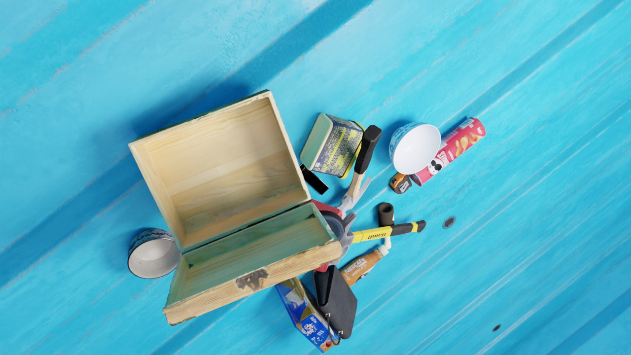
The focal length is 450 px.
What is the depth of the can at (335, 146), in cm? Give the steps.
Edge pixels: (339, 117), (322, 173)
True size parallel to the image plane: about 13.5 cm
Size in the image = sqrt((339 - 322)^2 + (173 - 117)^2) = 59 px
Depth = focal length * true size / size in the image = 450 * 13.5 / 59 = 103.0 cm
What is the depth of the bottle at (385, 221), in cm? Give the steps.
Edge pixels: (383, 202), (388, 250)
True size parallel to the image plane: about 14.4 cm
Size in the image = sqrt((388 - 383)^2 + (250 - 202)^2) = 48 px
Depth = focal length * true size / size in the image = 450 * 14.4 / 48 = 135.0 cm
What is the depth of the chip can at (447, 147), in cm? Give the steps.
Edge pixels: (411, 178), (481, 123)
True size parallel to the image plane: about 24.8 cm
Size in the image = sqrt((481 - 411)^2 + (178 - 123)^2) = 89 px
Depth = focal length * true size / size in the image = 450 * 24.8 / 89 = 125.4 cm
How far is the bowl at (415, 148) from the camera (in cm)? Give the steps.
Edge pixels: (389, 146), (440, 146)
True size parallel to the image plane: about 13.2 cm
Size in the image = 440 - 389 = 51 px
Depth = focal length * true size / size in the image = 450 * 13.2 / 51 = 116.5 cm
